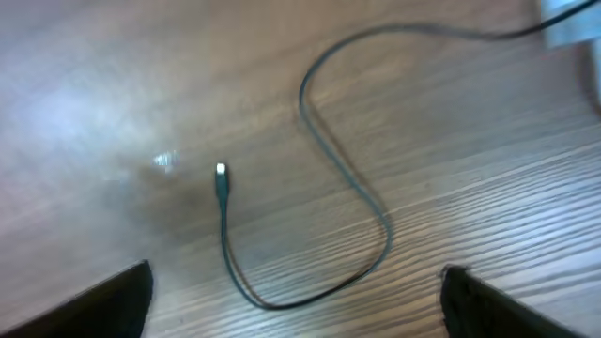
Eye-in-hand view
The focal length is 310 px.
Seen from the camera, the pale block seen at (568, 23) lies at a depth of 24.4 cm.
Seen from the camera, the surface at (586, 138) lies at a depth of 27.2 cm.
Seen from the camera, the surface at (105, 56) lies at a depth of 27.6 cm.
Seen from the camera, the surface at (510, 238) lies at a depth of 29.6 cm.
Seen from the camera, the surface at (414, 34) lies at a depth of 26.0 cm.
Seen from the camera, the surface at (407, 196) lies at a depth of 29.1 cm.
